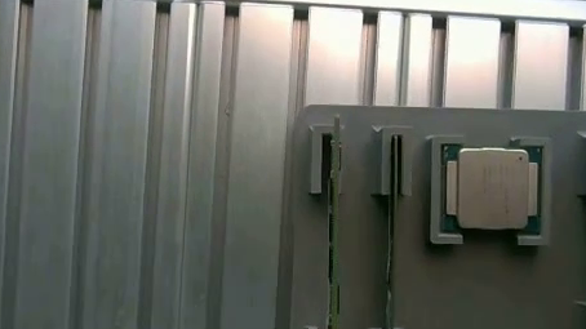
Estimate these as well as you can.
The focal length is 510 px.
Does the square silver processor measure less than 90 millimeters from side to side? -> yes
What's the distance from my viewpoint to the square silver processor (mm)? Answer in a sentence. -> The depth is 270 millimeters.
